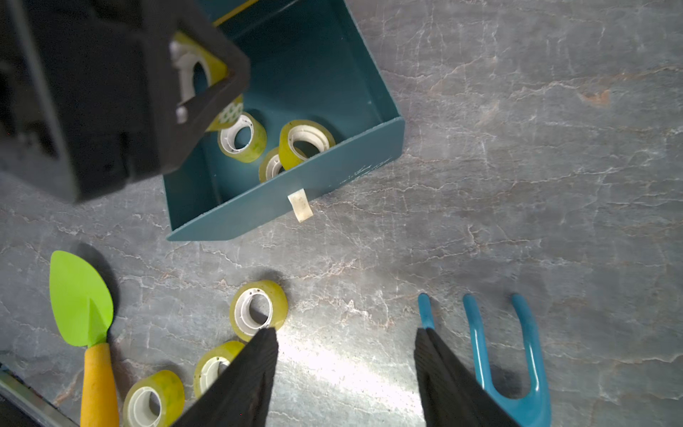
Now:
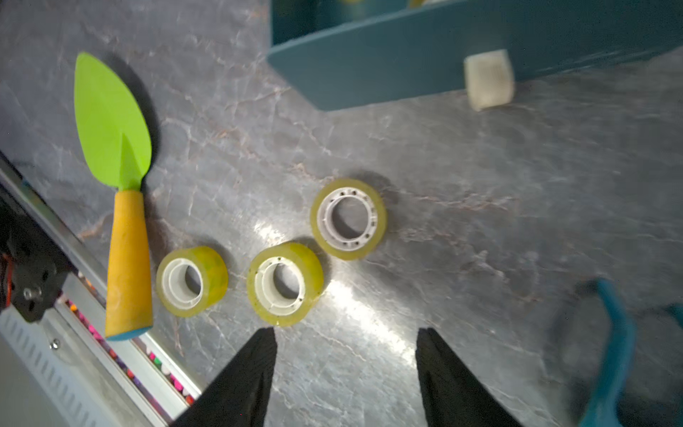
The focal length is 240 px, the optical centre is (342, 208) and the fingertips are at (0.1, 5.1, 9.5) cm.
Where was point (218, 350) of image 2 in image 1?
out of view
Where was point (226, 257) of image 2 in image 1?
[180, 372]
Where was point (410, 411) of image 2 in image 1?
out of view
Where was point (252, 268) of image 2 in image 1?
[196, 374]
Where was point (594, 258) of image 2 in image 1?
[412, 282]
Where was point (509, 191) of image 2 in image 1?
[353, 255]
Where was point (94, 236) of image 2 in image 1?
[68, 396]
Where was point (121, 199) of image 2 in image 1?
[90, 354]
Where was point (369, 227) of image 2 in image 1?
[270, 311]
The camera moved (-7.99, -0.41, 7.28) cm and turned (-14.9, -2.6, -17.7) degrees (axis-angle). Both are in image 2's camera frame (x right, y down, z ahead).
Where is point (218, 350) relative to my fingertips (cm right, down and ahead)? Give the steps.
In image 1: out of view, so can't triangulate
Estimated depth ≈ 18.5 cm
Right of the camera ≈ -9.6 cm
Down from the camera ≈ 10.3 cm
Offset = (right, down, depth) − fingertips = (-9.6, 10.3, 18.5) − (0.1, 5.1, 9.5) = (-9.7, 5.2, 9.0) cm
Between the fingers? no
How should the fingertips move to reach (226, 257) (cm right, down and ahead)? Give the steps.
In image 1: (180, 372)
Lens distortion: small
Corrected for the turn = (180, 372) rotated by (14.9, 2.6, 17.7) degrees = (183, 245)
Shift in x = 183 − 226 = -43 px
Pixels from centre = 183 − 342 = -159 px
Depth = (focal length × move right − pixels from centre × move ahead) / shift = (240 × (-7.99) − (-159) × 7.28) / (-43) = (-1917.6 − (-1157.52)) / (-43) = -760.08 / (-43) = 17.7 cm
Right of the camera ≈ -8.6 cm
Down from the camera ≈ 3.4 cm
Offset = (right, down, depth) − fingertips = (-8.6, 3.4, 17.7) − (0.1, 5.1, 9.5) = (-8.7, -1.7, 8.2) cm
Between the fingers? no
